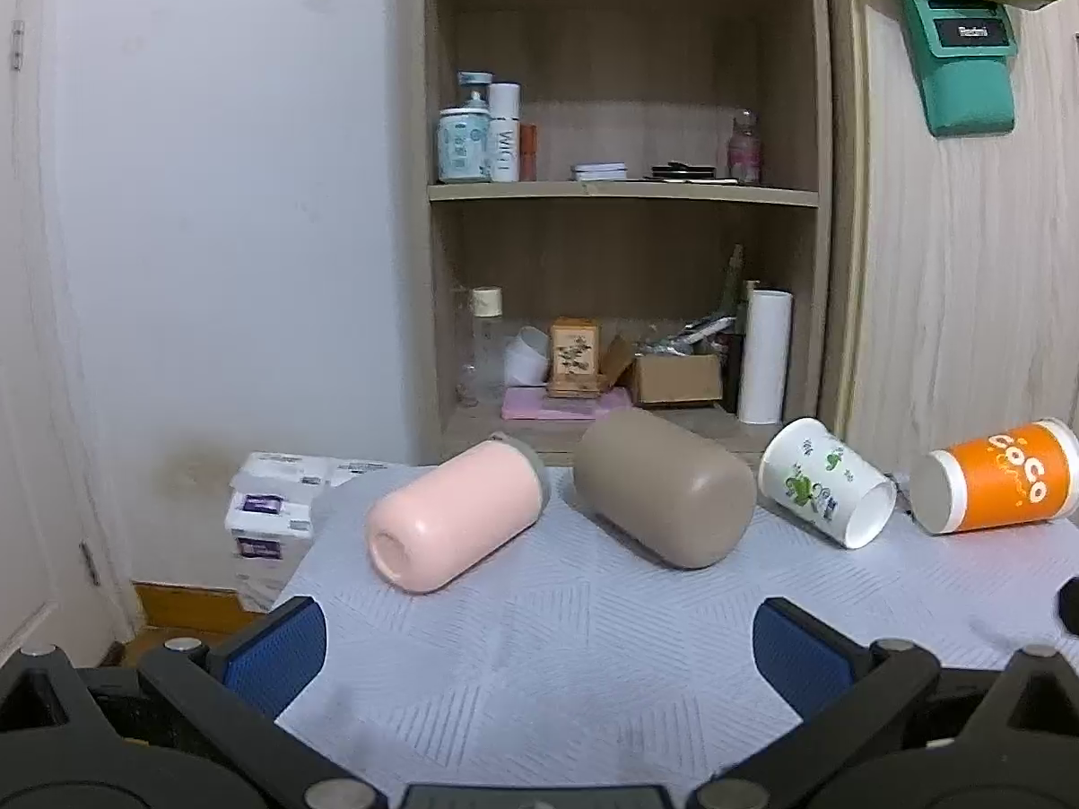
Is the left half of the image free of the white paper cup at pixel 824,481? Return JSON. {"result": "yes"}
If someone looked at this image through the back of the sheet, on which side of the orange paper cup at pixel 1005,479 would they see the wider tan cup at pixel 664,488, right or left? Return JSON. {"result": "right"}
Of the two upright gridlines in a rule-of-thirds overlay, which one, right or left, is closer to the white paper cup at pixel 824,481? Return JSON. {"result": "right"}
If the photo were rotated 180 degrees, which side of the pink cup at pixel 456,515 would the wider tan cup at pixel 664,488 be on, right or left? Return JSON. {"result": "left"}
